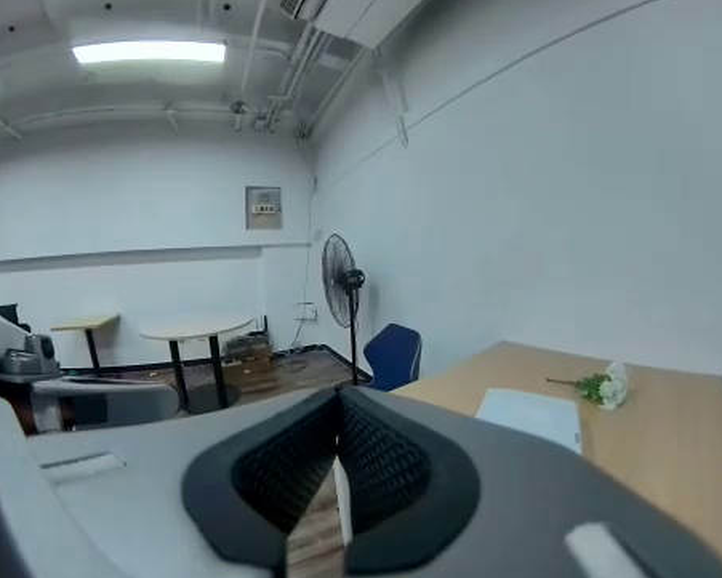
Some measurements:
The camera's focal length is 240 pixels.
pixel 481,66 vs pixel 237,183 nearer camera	pixel 481,66
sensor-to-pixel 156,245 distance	2.12 metres
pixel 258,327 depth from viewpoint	2.80 metres
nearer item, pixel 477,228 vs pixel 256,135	pixel 477,228
